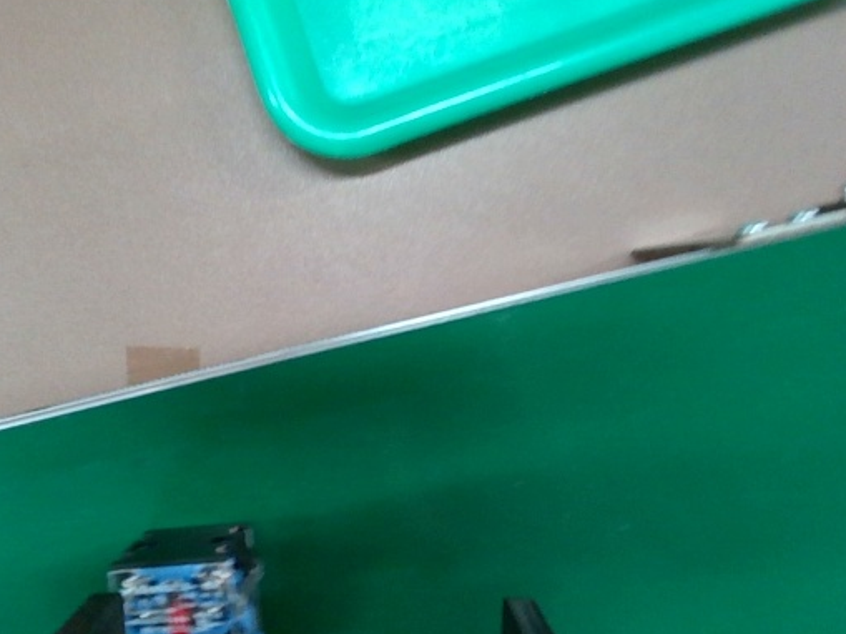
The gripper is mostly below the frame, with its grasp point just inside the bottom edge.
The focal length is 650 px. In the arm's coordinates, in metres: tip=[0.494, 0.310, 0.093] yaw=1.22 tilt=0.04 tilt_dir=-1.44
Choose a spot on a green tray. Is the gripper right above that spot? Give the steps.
Green tray: pixel (491, 62)
Going straight down, the gripper lands at: (327, 570)
Gap right in the picture ≈ 0.057 m
Gap up in the picture ≈ 0.162 m
Picture right, in the arm's axes = (cos(yaw), sin(yaw)) = (cos(1.22), sin(1.22)) = (0.344, 0.939)
Picture up, in the arm's axes = (-sin(yaw), cos(yaw)) = (-0.939, 0.344)
Move = gap right * picture right + gap up * picture up = 0.057 * (0.344, 0.939) + 0.162 * (-0.939, 0.344) = (-0.133, 0.109) m
New position = tip + move = (0.494, 0.310) + (-0.133, 0.109) = (0.361, 0.419) m
Length of the move = sqrt((-0.133)^2 + 0.109^2) = 0.172 m
Lined up (within 0.02 m)? 0.172 >= 0.02, so no
